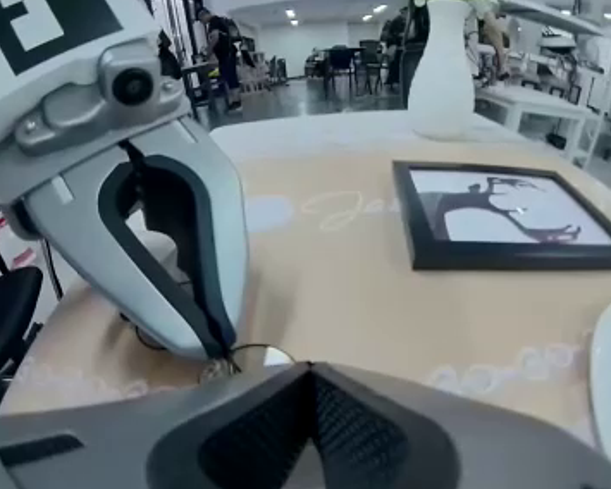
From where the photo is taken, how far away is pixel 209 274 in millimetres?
109

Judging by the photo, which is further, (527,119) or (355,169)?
(527,119)

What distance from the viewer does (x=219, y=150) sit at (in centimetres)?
12.9

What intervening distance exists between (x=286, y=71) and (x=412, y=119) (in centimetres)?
489.1

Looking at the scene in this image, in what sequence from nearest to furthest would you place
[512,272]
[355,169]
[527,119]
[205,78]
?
1. [512,272]
2. [355,169]
3. [527,119]
4. [205,78]

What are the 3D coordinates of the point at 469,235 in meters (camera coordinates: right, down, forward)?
(0.116, -0.006, 0.164)

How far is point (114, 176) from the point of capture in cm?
9.7

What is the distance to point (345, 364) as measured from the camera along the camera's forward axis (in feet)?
0.388

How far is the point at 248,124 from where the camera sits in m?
0.536

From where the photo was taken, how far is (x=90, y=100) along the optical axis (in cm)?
8.3

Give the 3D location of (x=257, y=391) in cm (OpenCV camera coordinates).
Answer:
(-1.7, 5.1, 8.2)

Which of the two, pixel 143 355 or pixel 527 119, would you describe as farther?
pixel 527 119

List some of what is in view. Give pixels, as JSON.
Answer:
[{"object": "glasses", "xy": [253, 355]}]

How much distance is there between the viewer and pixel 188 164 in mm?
117

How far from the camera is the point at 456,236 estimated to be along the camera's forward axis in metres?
0.164

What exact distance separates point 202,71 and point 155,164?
3871mm

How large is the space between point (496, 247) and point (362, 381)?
12.9 centimetres

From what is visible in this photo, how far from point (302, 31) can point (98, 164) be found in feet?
17.188
